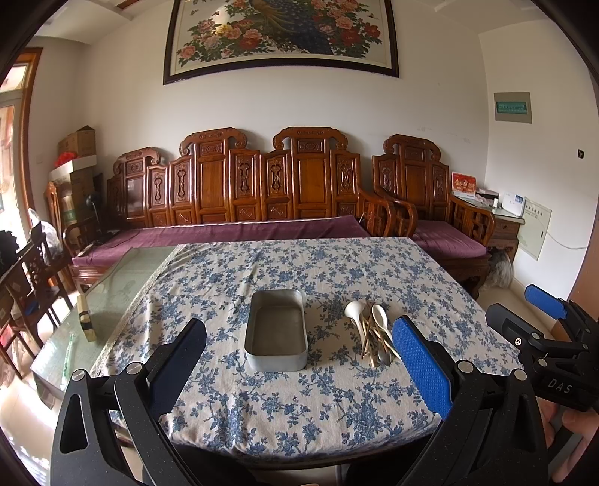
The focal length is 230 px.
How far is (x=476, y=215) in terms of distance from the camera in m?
1.250

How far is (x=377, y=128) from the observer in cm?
146.5

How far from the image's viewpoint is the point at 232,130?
1403mm

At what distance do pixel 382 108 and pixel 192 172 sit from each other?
1.483 m

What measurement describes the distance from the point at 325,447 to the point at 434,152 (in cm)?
196.2

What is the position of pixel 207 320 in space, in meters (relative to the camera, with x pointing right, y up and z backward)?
(-0.235, -0.168, -0.538)

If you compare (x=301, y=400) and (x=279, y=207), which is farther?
(x=279, y=207)

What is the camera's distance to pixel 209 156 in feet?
4.766

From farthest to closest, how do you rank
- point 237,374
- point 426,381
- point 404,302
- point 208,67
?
1. point 208,67
2. point 404,302
3. point 237,374
4. point 426,381

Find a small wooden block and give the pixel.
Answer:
[85,318]

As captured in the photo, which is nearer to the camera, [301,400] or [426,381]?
[426,381]

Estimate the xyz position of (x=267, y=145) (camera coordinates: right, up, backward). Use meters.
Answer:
(-0.229, 0.778, -1.503)

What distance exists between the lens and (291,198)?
1555 mm

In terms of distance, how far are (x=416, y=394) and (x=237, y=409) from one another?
1.093ft

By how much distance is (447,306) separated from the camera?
1.843 ft

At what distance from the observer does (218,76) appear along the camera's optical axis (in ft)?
4.054

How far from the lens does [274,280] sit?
0.709 metres

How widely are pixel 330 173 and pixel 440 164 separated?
953 mm
